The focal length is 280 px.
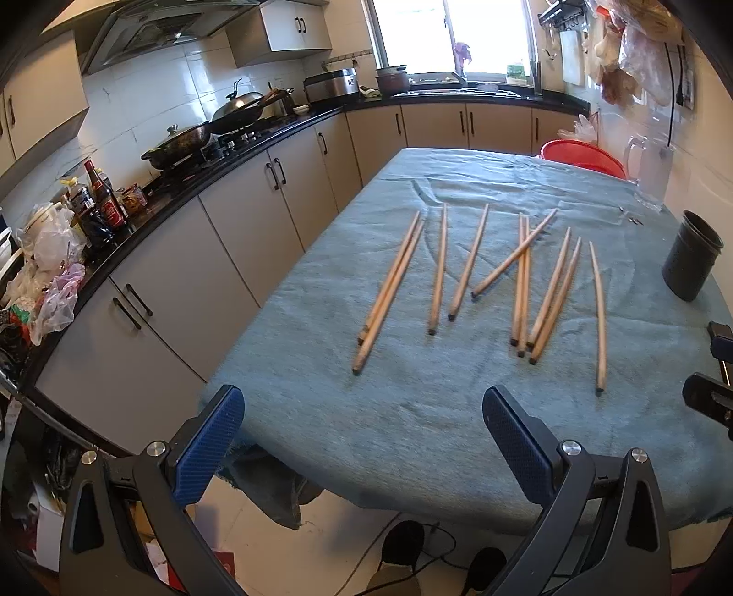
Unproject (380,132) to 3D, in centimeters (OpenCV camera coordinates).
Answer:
(9.9, -103.8, 146.1)

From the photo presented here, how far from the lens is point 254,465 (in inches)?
10.80

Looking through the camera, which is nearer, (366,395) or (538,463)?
(538,463)

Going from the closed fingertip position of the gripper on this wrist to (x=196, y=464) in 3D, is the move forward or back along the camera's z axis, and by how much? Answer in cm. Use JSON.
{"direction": "back", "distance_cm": 6.4}

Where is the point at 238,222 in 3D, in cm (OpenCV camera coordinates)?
(-46.5, -30.8, 93.9)

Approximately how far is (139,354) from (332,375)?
76.3 cm

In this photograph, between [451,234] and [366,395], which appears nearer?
[366,395]

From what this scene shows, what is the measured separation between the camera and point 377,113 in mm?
1370

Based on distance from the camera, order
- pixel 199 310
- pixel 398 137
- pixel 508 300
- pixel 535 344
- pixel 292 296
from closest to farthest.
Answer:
pixel 535 344 < pixel 508 300 < pixel 292 296 < pixel 199 310 < pixel 398 137

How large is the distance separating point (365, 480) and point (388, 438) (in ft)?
0.12

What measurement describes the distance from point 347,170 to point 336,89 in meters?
0.54

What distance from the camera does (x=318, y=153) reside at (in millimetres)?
1298

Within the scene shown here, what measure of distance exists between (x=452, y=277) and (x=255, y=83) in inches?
76.12

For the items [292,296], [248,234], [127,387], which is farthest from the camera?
[248,234]

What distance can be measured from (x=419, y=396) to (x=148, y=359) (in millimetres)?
848

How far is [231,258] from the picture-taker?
3.095 ft

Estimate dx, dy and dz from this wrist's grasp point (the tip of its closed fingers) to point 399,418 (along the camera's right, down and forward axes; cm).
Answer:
(2.7, 4.9, 6.6)

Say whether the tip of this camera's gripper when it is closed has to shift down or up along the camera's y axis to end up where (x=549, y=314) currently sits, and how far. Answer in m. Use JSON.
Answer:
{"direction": "up", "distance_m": 0.027}

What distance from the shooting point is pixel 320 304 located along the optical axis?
0.976 feet

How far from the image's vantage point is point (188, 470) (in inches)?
2.42

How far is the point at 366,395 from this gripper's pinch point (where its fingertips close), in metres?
0.09

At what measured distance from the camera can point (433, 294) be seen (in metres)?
0.28

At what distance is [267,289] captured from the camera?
3.826 feet

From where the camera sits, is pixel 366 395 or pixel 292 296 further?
pixel 292 296

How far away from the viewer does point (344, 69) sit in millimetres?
1253

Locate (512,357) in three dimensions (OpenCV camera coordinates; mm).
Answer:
(127, 44, 213)

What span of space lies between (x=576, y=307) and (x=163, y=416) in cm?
108.3
